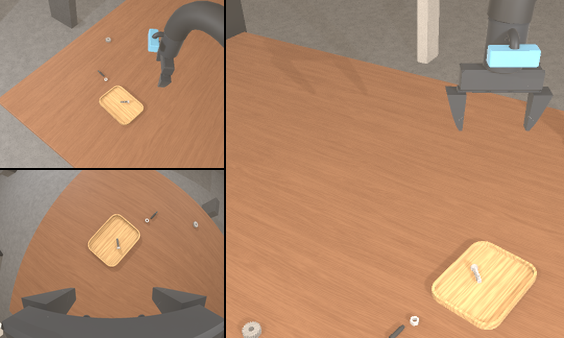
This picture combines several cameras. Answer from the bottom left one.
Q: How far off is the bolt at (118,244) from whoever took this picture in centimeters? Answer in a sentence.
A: That's 36.2 centimetres.
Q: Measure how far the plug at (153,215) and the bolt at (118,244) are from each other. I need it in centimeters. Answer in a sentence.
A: The distance is about 17.9 centimetres.
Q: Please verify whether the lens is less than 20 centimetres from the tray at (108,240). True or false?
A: False
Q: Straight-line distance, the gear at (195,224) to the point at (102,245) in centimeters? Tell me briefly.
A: About 42.5 centimetres, straight-line.
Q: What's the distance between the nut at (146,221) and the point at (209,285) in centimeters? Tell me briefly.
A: Best guess: 47.4 centimetres.
